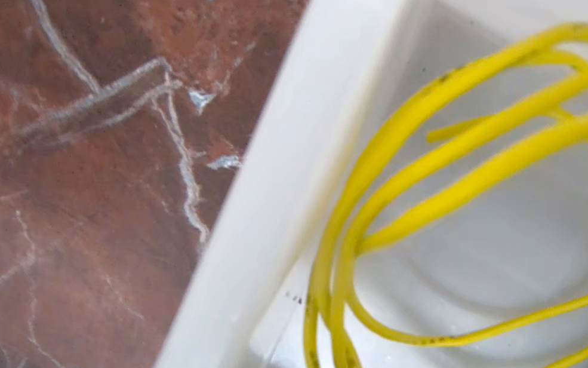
| 3D distance between the white bin at [276, 228] and the spot at [15, 28] | 14cm |
| depth reading for the spot at [203, 20] | 13cm |
